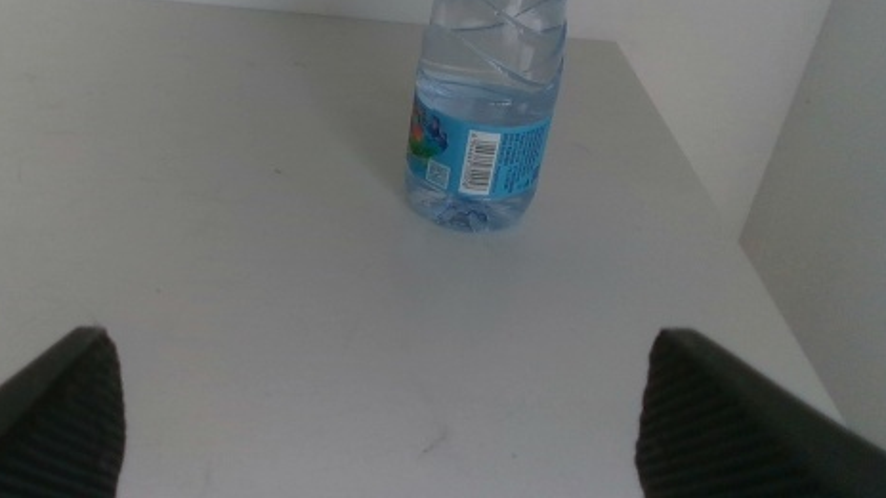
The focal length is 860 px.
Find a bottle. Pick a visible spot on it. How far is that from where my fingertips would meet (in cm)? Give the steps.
Where the fingertips would meet: pixel (389, 382), depth ≈ 11.9 cm
Bottle: pixel (497, 29), depth ≈ 37.2 cm
Ahead = object depth − fingertip depth = 37.2 − 11.9 = 25.3 cm
Right of the fingertips ≈ 6.0 cm
Down from the fingertips ≈ -8.5 cm
Straight-line distance = √(ahead² + right² + down²) = √(25.3² + 6.0² + (-8.5)²) = 27.4 cm
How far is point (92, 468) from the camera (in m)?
0.10
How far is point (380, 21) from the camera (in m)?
0.64
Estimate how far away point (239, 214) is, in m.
0.42
